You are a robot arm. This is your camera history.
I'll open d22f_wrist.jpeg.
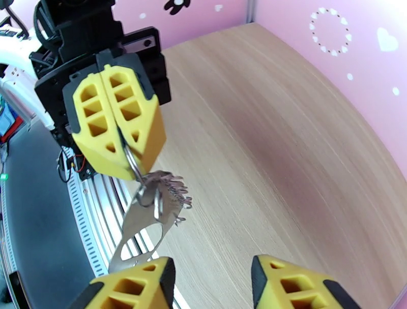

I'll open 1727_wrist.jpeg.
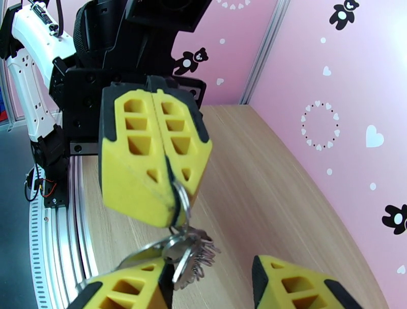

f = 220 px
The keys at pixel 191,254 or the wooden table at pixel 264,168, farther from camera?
the wooden table
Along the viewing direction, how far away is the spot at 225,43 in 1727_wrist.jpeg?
approximately 731 mm
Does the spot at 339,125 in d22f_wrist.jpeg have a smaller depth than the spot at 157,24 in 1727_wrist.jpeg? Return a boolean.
false
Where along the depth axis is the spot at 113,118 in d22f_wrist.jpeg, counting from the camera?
approximately 98 mm
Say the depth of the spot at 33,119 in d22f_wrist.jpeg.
approximately 550 mm
